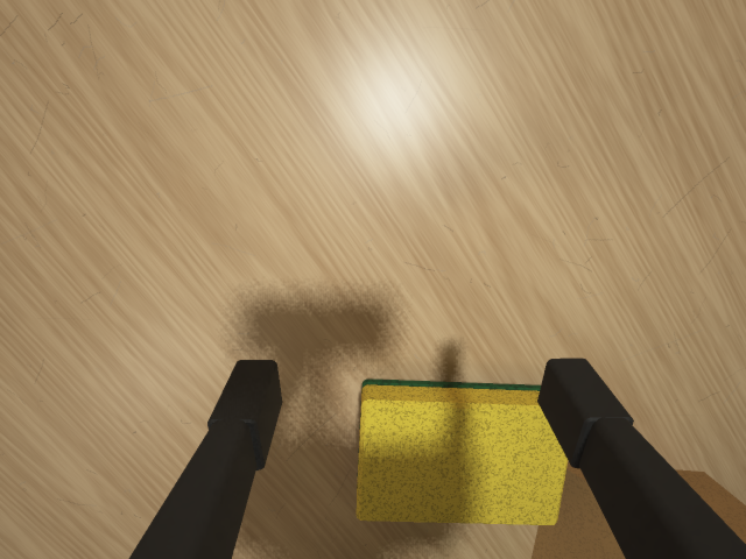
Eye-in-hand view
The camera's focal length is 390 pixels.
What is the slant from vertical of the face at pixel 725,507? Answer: approx. 0°
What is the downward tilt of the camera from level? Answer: approx. 78°
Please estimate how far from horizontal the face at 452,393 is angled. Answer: approx. 88°
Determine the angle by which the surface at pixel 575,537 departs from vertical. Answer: approx. 34°
